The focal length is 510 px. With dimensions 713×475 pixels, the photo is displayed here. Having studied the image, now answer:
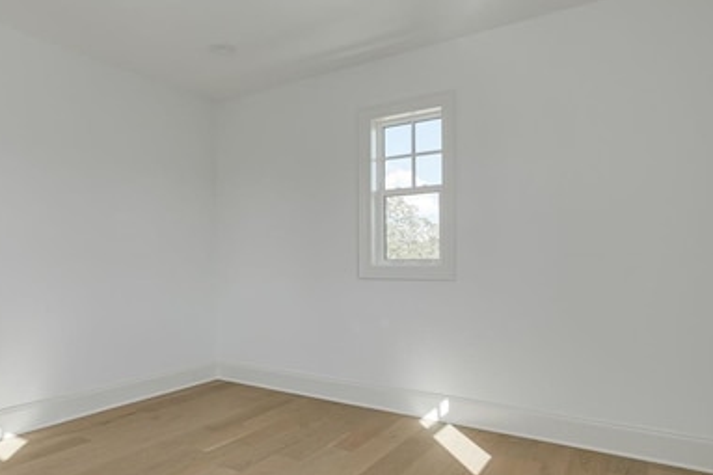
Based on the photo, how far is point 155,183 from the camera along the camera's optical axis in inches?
169

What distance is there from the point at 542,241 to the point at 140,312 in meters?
3.11

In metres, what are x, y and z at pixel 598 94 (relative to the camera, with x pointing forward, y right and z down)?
(3.41, 1.41, -0.85)

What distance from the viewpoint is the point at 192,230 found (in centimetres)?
465

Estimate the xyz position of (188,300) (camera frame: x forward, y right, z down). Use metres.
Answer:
(4.56, -1.59, 0.60)

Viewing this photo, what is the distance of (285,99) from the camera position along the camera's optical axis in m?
4.58

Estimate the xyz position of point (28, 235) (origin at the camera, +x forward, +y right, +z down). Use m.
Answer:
(3.23, -2.30, -0.02)

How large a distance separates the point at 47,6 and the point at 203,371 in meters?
3.23

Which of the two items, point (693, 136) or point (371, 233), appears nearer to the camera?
point (693, 136)

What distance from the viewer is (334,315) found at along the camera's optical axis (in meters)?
4.29

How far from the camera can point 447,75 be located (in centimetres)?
387

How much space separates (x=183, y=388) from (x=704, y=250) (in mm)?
3861

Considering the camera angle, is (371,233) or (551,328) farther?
(371,233)

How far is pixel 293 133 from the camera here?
14.9ft

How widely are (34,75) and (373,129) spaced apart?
254 centimetres

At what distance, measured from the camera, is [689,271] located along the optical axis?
10.4ft

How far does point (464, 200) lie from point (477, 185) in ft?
0.43

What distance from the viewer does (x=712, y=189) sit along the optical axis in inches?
124

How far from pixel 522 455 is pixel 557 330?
2.65 ft

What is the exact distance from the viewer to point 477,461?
304 centimetres

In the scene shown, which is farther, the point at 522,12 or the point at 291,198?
the point at 291,198
